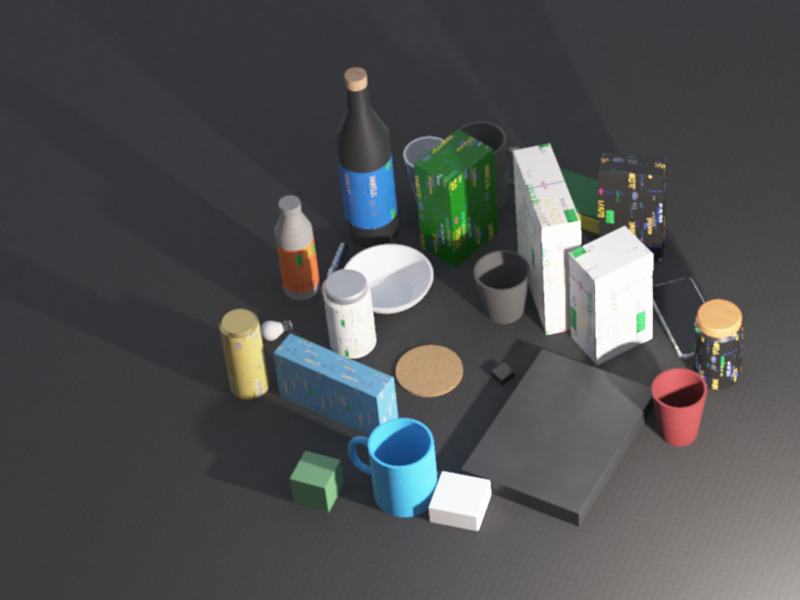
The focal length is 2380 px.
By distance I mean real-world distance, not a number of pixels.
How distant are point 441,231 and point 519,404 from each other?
1.060 ft

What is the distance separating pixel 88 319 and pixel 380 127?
50.3cm

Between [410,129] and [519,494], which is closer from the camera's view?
[519,494]

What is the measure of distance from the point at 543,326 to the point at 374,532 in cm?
42.3

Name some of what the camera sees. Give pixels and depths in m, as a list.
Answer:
- bulb [274, 329]: 3.339 m
- box [456, 198]: 3.339 m

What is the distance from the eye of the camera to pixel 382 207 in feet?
11.211

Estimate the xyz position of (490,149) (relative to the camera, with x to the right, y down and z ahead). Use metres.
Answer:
(0.127, -0.212, 3.350)

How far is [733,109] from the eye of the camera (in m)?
3.620

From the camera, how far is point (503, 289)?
10.772 ft

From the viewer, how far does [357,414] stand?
126.02 inches

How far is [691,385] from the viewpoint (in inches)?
124.23

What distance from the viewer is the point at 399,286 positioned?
3.406 m

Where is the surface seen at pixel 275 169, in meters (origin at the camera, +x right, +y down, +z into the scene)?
(-0.188, -0.197, 3.601)

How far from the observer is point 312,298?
340.8 centimetres

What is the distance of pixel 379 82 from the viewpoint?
12.212 ft

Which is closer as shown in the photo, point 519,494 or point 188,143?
point 519,494

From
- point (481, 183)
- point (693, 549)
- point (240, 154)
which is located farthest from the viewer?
point (240, 154)

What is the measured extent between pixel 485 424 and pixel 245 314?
1.169 feet
